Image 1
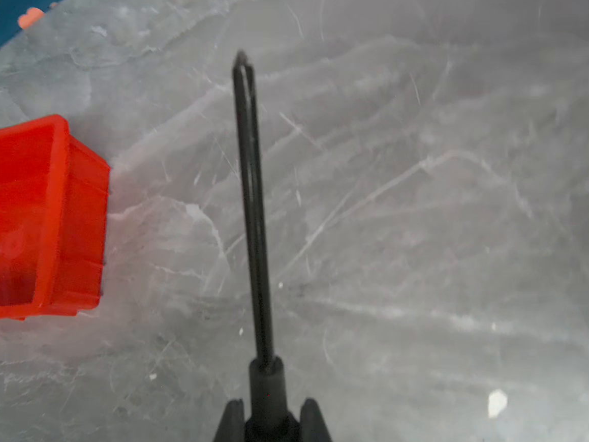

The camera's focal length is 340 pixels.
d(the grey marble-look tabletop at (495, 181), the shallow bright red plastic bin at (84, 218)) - 29 cm
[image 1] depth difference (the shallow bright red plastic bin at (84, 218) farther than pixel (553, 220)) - 5 cm
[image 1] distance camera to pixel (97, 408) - 23 cm
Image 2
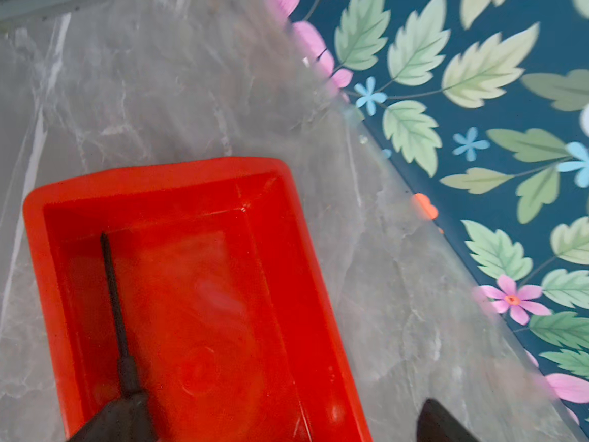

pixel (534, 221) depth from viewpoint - 33 cm
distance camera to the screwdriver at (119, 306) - 18 cm
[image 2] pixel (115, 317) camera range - 18 cm
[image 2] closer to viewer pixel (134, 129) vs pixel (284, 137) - pixel (134, 129)
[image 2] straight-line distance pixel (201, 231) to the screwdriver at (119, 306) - 6 cm
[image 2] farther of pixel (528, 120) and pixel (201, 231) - pixel (528, 120)
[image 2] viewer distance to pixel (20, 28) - 21 cm
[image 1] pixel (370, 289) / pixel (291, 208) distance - 7 cm
